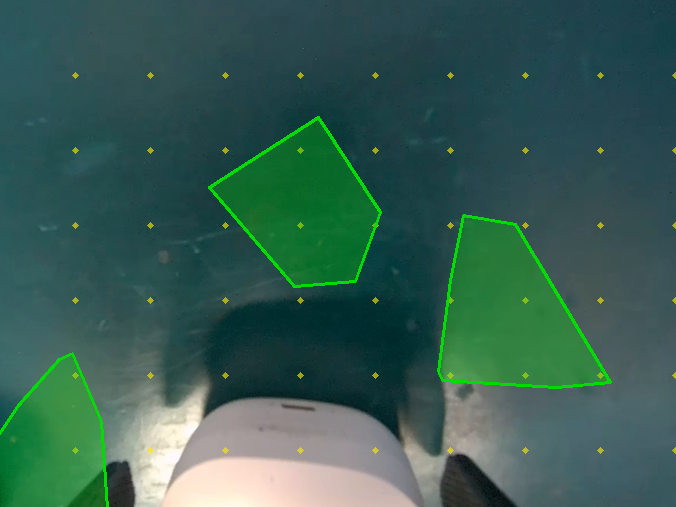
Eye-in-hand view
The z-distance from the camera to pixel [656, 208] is 9 centimetres.
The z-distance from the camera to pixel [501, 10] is 8 centimetres.
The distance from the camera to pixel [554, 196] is 9 centimetres.
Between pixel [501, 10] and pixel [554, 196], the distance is 4 centimetres.
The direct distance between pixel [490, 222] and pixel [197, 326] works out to 7 centimetres.
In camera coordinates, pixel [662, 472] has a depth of 11 centimetres.
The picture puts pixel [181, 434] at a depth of 10 centimetres.
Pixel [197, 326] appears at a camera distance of 10 centimetres.
